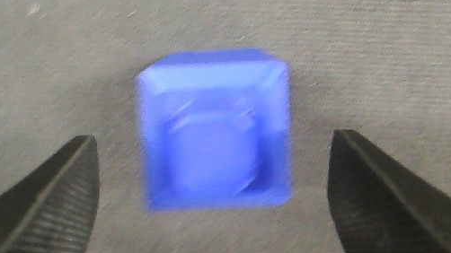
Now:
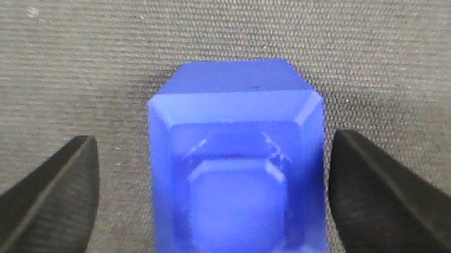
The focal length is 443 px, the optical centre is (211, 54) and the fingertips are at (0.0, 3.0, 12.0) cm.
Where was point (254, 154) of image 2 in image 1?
[230, 112]
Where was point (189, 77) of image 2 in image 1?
[175, 58]
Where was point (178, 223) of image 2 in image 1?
[164, 175]
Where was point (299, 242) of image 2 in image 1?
[266, 187]
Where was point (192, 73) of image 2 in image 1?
[179, 56]
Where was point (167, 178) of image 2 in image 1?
[157, 135]
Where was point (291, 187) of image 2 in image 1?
[261, 139]
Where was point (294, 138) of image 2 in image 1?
[264, 97]
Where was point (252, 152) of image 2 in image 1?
[228, 110]
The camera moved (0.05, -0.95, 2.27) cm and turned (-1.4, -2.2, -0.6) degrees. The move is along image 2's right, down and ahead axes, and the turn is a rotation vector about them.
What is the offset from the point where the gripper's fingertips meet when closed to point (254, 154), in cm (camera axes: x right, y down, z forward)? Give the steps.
In image 1: (230, 112)
Lens distortion: small
Without the rotation = (230, 112) rotated by (1.4, 2.2, 0.6) degrees = (246, 101)
Shift in y = 101 - 154 = -53 px
Pixels from centre = 101 - 54 = 47 px
Depth = (focal length * move down - pixels from centre * move ahead) / shift = (443 * (-0.95) - 47 * 2.27) / (-53) = (-420.85 - 106.69) / (-53) = -527.54 / (-53) = 10.0 cm
Right of the camera = (x - centre x) * depth / focal length = (254 - 211) * 10.0 / 443 = 1.0 cm
Down from the camera = (y - centre y) * depth / focal length = (154 - 54) * 10.0 / 443 = 2.3 cm
Offset = (right, down, depth) - fingertips = (1.0, 2.3, 10.0) - (0.0, 3.0, 12.0) = (1.0, -0.7, -2.0) cm
Would the fingertips close on that exact spot? maybe
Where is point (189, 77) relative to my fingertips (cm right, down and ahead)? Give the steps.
In image 1: (175, 58)
Lens distortion: small
Without the rotation = (175, 58) rotated by (1.4, 2.2, 0.6) degrees = (192, 47)
Shift in y = 47 - 77 = -30 px
Pixels from centre = 47 - 54 = -7 px
Depth = (focal length * move down - pixels from centre * move ahead) / shift = (443 * (-0.95) - (-7) * 2.27) / (-30) = (-420.85 - (-15.89)) / (-30) = -404.96 / (-30) = 13.5 cm
Right of the camera = (x - centre x) * depth / focal length = (189 - 211) * 13.5 / 443 = -0.7 cm
Down from the camera = (y - centre y) * depth / focal length = (77 - 54) * 13.5 / 443 = 0.7 cm
Offset = (right, down, depth) - fingertips = (-0.7, 0.7, 13.5) - (0.0, 3.0, 12.0) = (-0.7, -2.3, 1.5) cm
Would the fingertips close on that exact spot? no
